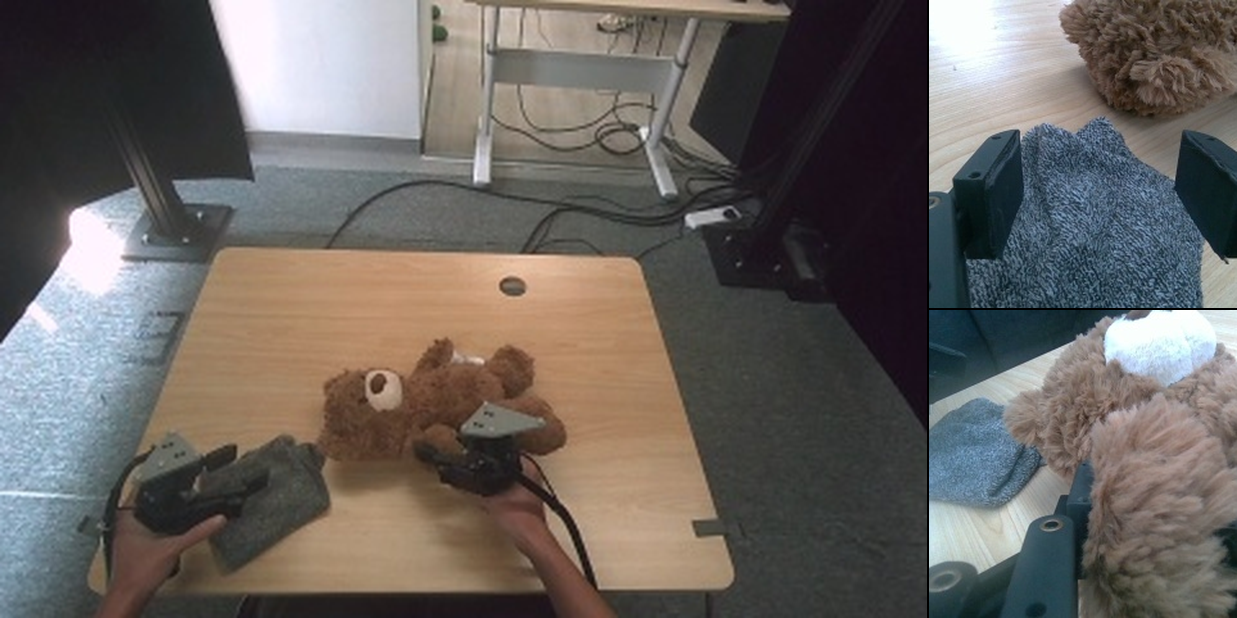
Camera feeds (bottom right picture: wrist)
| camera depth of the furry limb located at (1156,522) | 70 mm |
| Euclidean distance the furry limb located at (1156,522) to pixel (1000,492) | 185 mm |
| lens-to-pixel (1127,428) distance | 85 mm |
